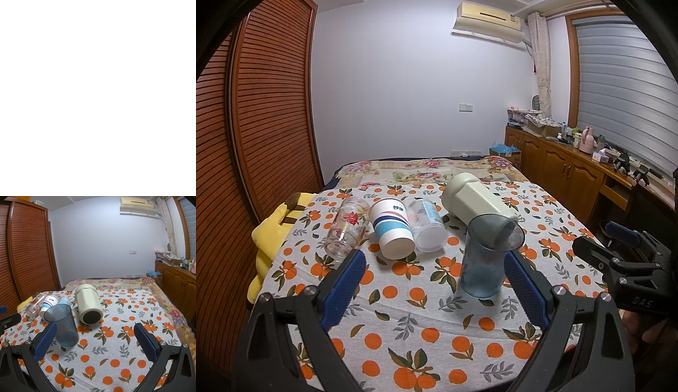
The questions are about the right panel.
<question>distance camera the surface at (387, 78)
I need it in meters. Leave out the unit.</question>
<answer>1.739</answer>
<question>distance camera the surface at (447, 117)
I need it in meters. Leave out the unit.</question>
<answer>2.097</answer>
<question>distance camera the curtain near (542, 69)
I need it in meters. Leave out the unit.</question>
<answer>1.558</answer>
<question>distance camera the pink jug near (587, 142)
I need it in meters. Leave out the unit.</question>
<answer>1.169</answer>
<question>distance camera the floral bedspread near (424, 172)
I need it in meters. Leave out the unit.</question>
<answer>1.308</answer>
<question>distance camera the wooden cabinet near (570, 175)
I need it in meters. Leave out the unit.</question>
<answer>1.288</answer>
